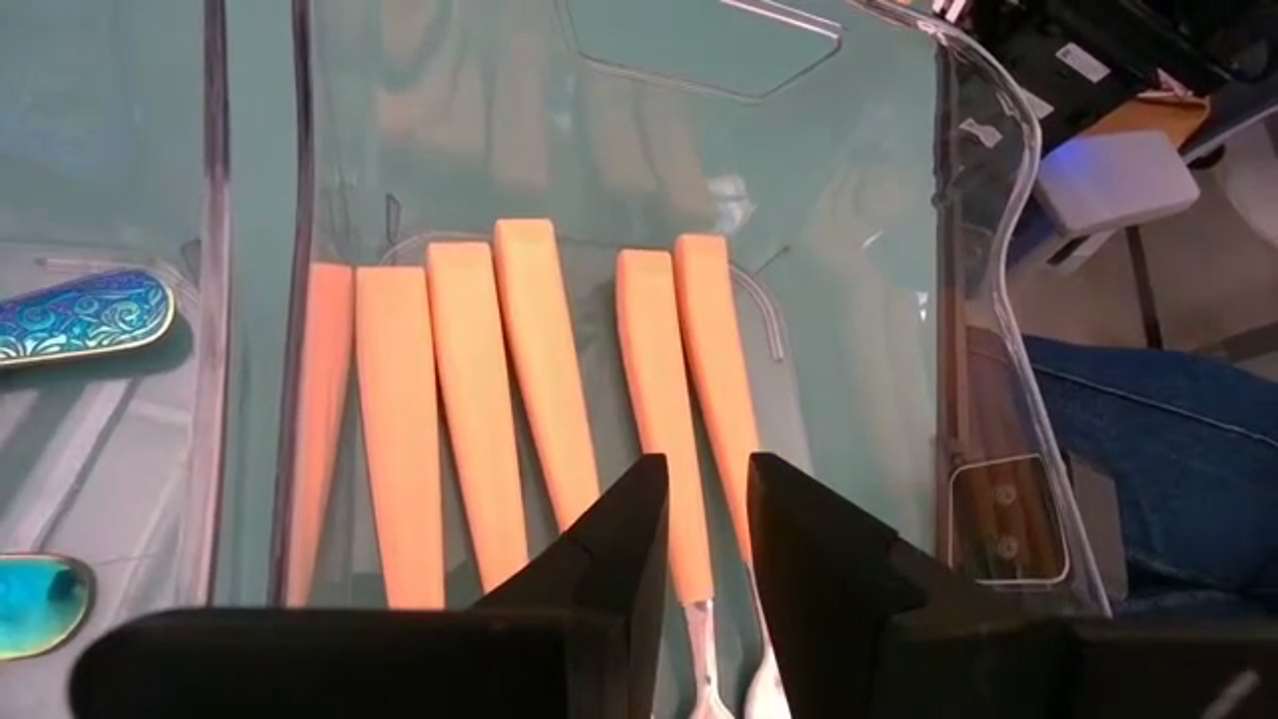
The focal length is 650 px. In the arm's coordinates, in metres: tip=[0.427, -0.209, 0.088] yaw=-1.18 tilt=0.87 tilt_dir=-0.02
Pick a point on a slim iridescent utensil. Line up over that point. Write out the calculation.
Slim iridescent utensil: pixel (104, 312)
Where the gripper would land: (544, 551)
Offset right in the picture ≈ -0.115 m
Offset up in the picture ≈ 0.049 m
Picture right, in the arm's axes = (cos(yaw), sin(yaw)) = (cos(-1.18), sin(-1.18)) = (0.381, -0.925)
Picture up, in the arm's axes = (-sin(yaw), cos(yaw)) = (0.925, 0.381)
Move = offset right · picture right + offset up · picture up = -0.115 · (0.381, -0.925) + 0.049 · (0.925, 0.381) = (0.002, 0.125) m
New position = tip + move = (0.427, -0.209) + (0.002, 0.125) = (0.429, -0.084) m
Length of the move = √(0.002² + 0.125²) = 0.125 m
Lined up before the move (within 0.02 m)? 0.125 ≥ 0.02, so no
